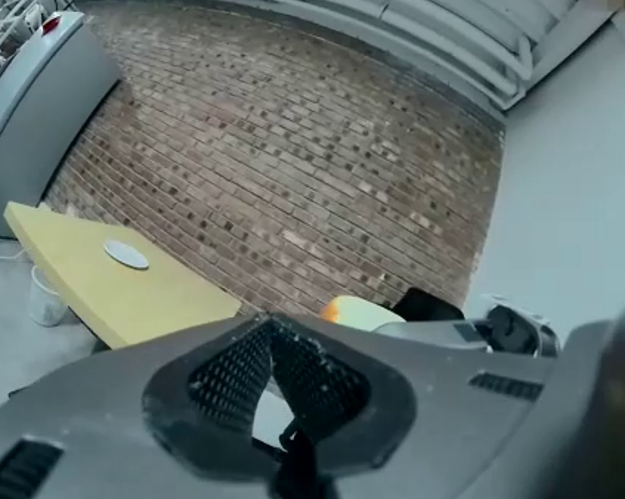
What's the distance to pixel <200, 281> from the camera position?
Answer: roughly 0.842 metres
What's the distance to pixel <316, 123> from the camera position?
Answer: roughly 1.143 metres
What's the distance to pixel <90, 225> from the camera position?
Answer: roughly 0.557 metres
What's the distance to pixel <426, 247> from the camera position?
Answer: roughly 1.214 metres
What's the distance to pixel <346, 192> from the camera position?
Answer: roughly 1.159 metres
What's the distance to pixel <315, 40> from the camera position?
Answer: roughly 1.159 metres
